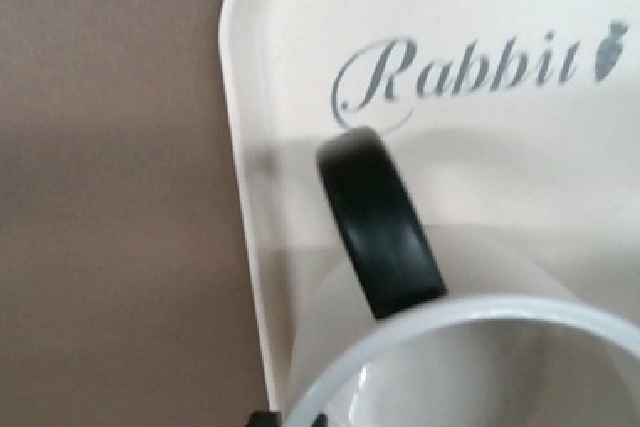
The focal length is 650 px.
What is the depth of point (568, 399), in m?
0.189
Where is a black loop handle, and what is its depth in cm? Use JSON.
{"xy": [378, 222], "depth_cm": 12.2}
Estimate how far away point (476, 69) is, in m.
0.189
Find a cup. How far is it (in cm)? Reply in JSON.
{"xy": [504, 390], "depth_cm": 20.4}
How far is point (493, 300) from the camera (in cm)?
11.9
